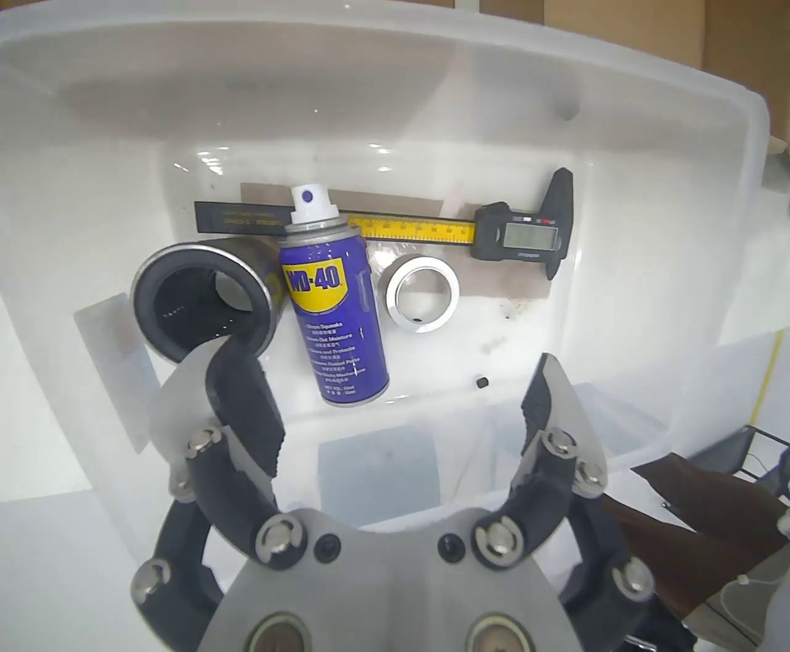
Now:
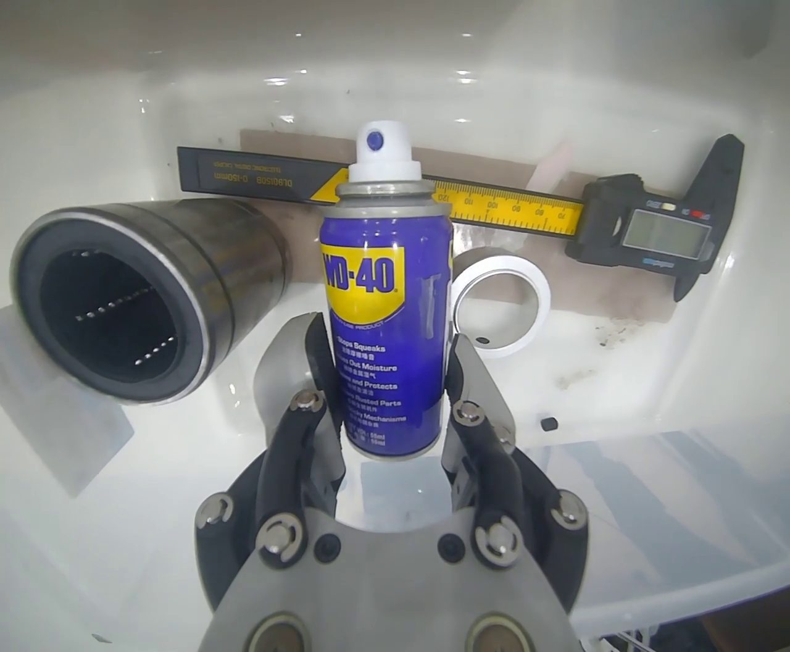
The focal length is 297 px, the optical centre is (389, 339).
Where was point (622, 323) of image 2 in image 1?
[517, 301]
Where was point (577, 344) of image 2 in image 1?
[490, 319]
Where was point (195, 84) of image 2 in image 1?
[205, 152]
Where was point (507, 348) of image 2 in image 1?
[442, 325]
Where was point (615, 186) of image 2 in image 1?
[492, 210]
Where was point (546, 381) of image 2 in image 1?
[474, 349]
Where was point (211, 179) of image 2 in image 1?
[221, 224]
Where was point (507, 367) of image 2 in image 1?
[444, 341]
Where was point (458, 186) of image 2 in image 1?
[394, 216]
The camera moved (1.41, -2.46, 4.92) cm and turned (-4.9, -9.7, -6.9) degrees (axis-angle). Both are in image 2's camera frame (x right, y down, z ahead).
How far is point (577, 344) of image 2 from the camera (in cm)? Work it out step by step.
Match in image 1: (490, 319)
Lens distortion: small
Corrected for the turn = (490, 319) rotated by (4.9, 9.7, 6.9) degrees = (555, 307)
Disparity in y = 307 - 344 = -37 px
Pixels from centre = 307 - 339 = -32 px
Depth = (focal length × move down - pixels from centre × move ahead) / disparity = (297 × (-2.46) - (-32) × 4.92) / (-37) = (-730.62 - (-157.44)) / (-37) = -573.18 / (-37) = 15.5 cm
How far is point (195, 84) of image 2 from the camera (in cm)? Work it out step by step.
Match in image 1: (205, 152)
Lens distortion: too large to triangulate
Depth by eye ≈ 10.1 cm
